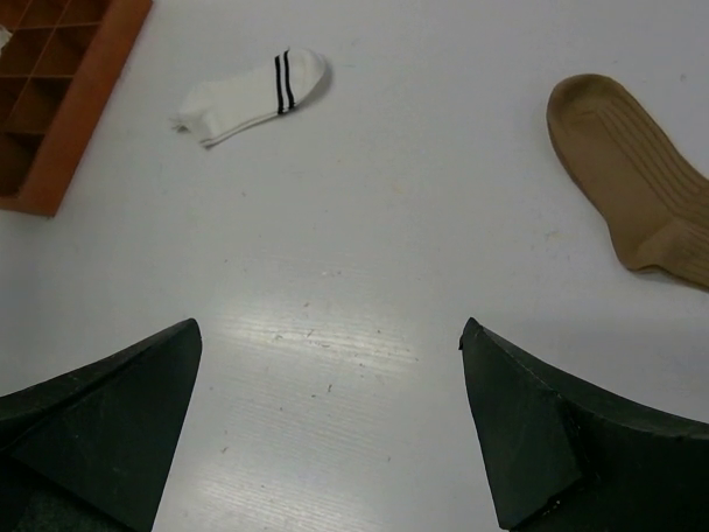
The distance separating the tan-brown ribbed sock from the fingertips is 12.7 inches.
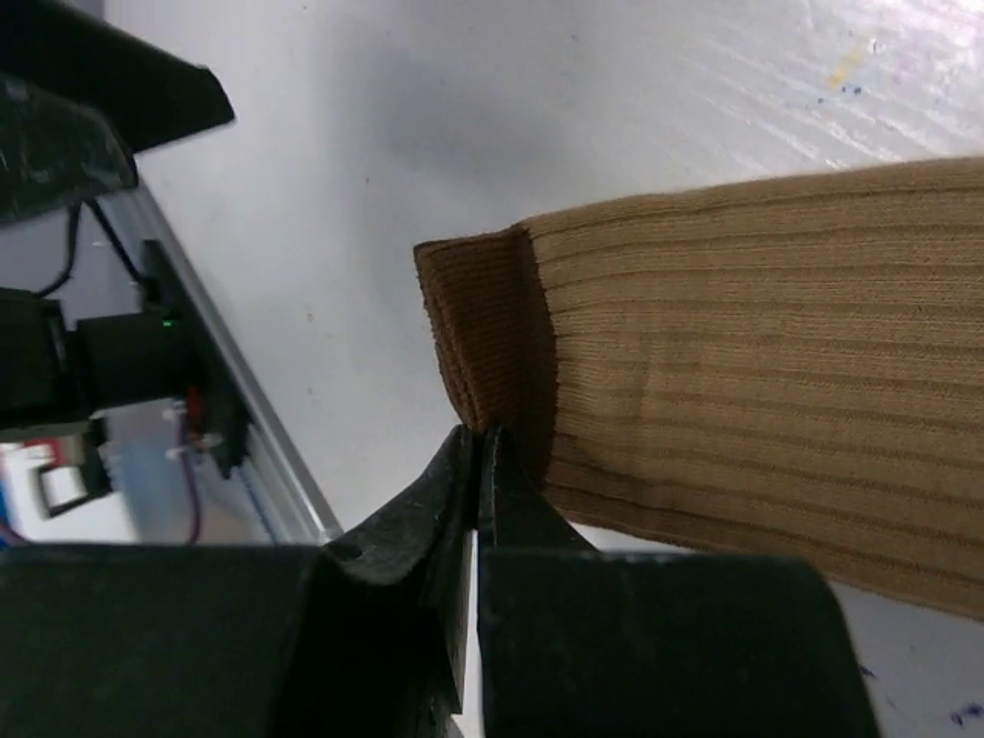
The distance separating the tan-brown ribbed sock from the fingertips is 2.4 inches.
